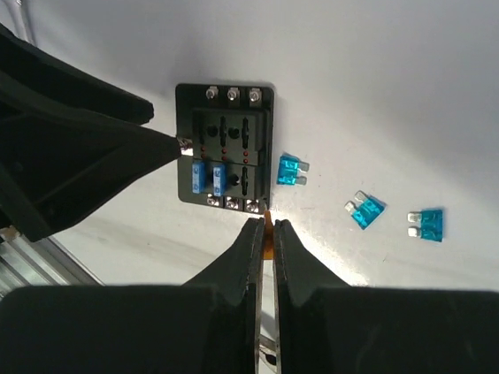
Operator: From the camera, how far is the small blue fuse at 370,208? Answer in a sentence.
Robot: The depth of the small blue fuse at 370,208 is 21.2 cm.
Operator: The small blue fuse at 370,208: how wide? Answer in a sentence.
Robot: The small blue fuse at 370,208 has a width of 1.7 cm.
